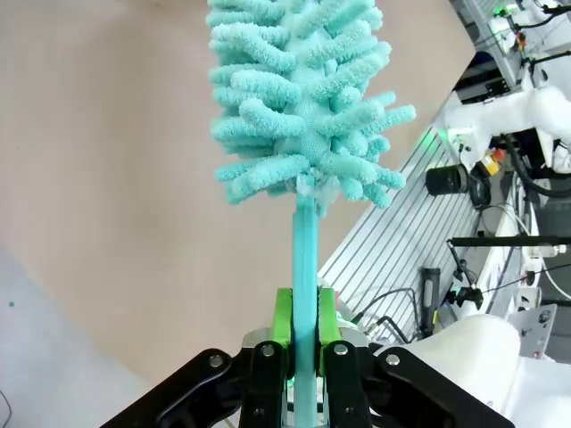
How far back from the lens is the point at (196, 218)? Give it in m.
0.372 meters
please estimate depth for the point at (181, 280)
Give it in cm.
36.1 centimeters
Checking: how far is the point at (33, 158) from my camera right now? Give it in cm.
26.9 centimeters
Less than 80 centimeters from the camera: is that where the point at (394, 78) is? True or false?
True
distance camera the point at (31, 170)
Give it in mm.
269 millimeters
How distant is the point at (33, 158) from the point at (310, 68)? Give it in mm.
324 millimeters
